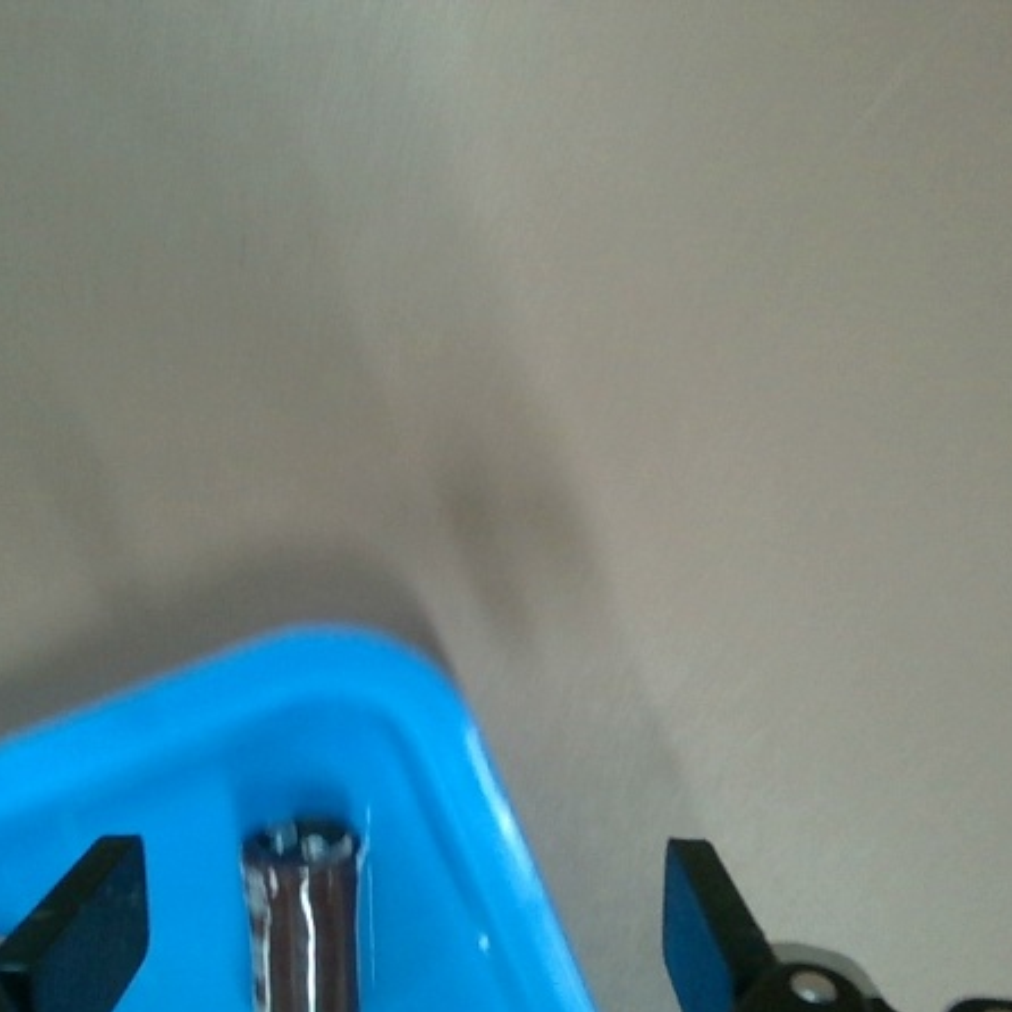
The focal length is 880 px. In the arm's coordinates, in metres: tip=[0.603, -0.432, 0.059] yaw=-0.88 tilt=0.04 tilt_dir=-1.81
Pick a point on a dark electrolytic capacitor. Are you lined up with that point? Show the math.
Dark electrolytic capacitor: pixel (305, 965)
Spot straight below the gripper: (415, 770)
Error right in the image ≈ -0.026 m
Error up in the image ≈ -0.038 m
Image right, in the arm's axes = (cos(yaw), sin(yaw)) = (cos(-0.88), sin(-0.88)) = (0.637, -0.771)
Image up, in the arm's axes = (-sin(yaw), cos(yaw)) = (0.771, 0.637)
Move = error right · image right + error up · image up = -0.026 · (0.637, -0.771) + (-0.038) · (0.771, 0.637) = (-0.046, -0.004) m
Goal = tip + move = (0.603, -0.432) + (-0.046, -0.004) = (0.557, -0.436) m
Length of the move = √((-0.046)² + (-0.004)²) = 0.046 m
Lined up (within 0.02 m)? 0.046 ≥ 0.02, so no
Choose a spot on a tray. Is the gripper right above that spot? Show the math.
Tray: pixel (500, 911)
Spot straight below the gripper: (415, 770)
Error right in the image ≈ 0.019 m
Error up in the image ≈ -0.024 m
Image right, in the arm's axes = (cos(yaw), sin(yaw)) = (cos(-0.88), sin(-0.88)) = (0.637, -0.771)
Image up, in the arm's axes = (-sin(yaw), cos(yaw)) = (0.771, 0.637)
Move = error right · image right + error up · image up = 0.019 · (0.637, -0.771) + (-0.024) · (0.771, 0.637) = (-0.006, -0.030) m
Goal = tip + move = (0.603, -0.432) + (-0.006, -0.030) = (0.597, -0.462) m
Length of the move = √((-0.006)² + (-0.030)²) = 0.031 m
Lined up (within 0.02 m)? 0.031 ≥ 0.02, so no
